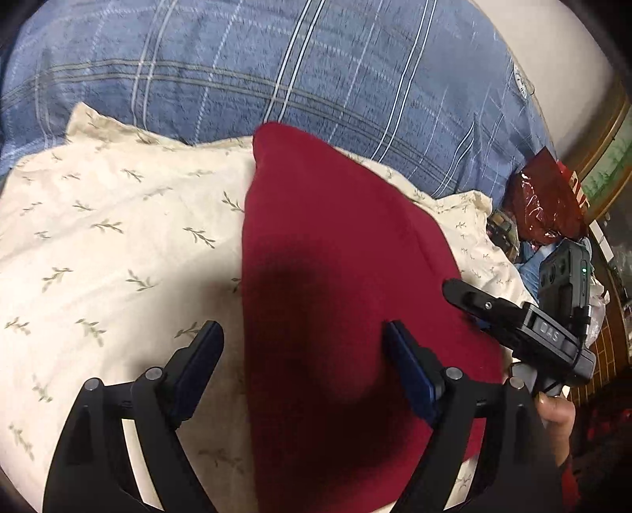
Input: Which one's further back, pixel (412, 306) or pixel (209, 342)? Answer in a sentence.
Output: I'd go with pixel (412, 306).
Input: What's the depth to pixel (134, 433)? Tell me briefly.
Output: Close to 77 mm.
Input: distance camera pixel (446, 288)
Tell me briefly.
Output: Somewhere near 155 mm.
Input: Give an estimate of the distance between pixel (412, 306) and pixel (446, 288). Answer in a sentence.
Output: I get 46 mm.
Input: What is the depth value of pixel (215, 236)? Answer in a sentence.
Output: The camera is 172 mm from pixel (215, 236).
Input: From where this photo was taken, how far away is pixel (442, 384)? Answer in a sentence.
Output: The depth is 67 mm.
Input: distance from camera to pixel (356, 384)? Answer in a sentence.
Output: Pixel (356, 384) sits about 99 mm away.
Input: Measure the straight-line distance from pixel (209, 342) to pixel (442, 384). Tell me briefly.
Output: Roughly 94 mm in a straight line.
